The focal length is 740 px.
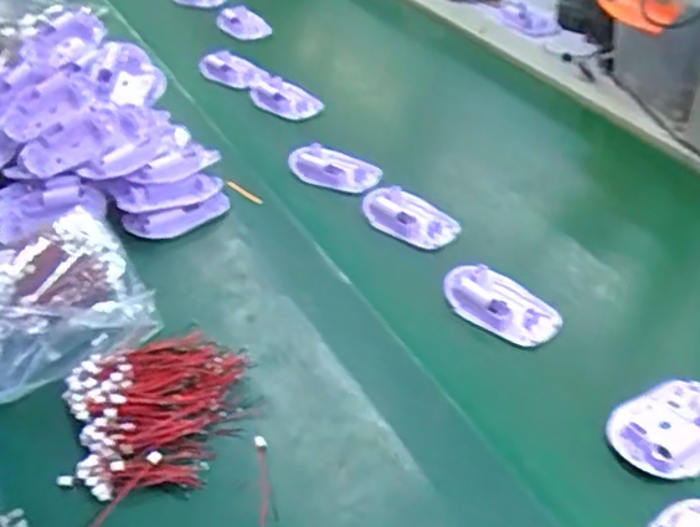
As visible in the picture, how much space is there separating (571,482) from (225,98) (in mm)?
601

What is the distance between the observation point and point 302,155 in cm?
75.8

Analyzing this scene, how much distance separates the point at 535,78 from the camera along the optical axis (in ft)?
3.072

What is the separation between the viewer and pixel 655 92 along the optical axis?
879mm

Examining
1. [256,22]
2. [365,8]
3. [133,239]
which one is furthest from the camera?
[365,8]

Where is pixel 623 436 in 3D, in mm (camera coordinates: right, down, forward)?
(184, 116, 498)

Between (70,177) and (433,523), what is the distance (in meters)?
0.444

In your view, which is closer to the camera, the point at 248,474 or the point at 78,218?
the point at 248,474

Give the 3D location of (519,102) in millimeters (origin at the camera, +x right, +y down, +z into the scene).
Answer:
(204, -193, 891)

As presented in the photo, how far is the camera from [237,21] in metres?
1.002

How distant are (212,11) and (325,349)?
0.674 m

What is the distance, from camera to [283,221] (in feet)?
2.296

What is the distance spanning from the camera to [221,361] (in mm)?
537

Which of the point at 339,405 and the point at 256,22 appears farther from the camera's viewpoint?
the point at 256,22

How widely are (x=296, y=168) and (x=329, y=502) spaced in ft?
1.240

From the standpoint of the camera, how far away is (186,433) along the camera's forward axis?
0.504 meters

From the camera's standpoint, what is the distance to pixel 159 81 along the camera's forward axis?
0.781 m

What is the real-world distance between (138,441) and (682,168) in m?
0.602

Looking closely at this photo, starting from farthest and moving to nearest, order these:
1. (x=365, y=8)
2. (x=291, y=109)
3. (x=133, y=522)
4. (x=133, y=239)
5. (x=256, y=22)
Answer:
(x=365, y=8) → (x=256, y=22) → (x=291, y=109) → (x=133, y=239) → (x=133, y=522)

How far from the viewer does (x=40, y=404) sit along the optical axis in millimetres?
526

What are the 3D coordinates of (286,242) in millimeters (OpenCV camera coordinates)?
(-58, -19, 677)

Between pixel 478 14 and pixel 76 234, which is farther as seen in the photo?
pixel 478 14

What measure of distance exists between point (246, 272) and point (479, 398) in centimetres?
23.1
